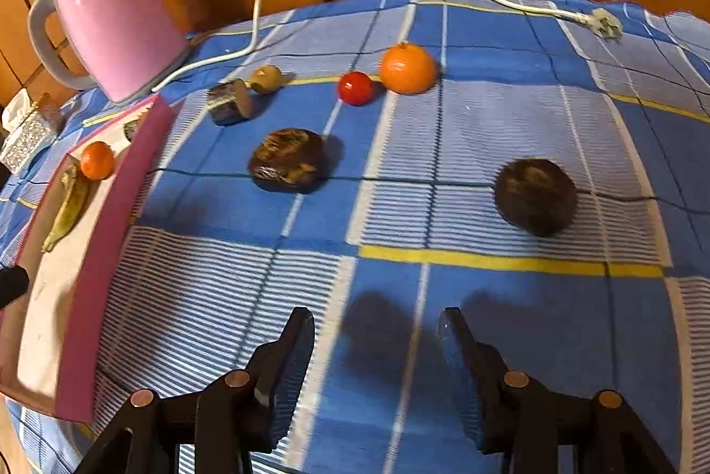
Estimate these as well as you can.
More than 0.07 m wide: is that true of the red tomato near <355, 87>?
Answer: No.
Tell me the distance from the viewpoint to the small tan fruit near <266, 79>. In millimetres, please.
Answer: That's 249 mm.
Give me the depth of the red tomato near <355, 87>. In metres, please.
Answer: Approximately 0.219 m.
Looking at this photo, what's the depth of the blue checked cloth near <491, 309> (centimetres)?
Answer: About 13.5 cm.
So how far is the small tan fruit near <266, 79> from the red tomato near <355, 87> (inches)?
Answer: Looks like 3.4 in.
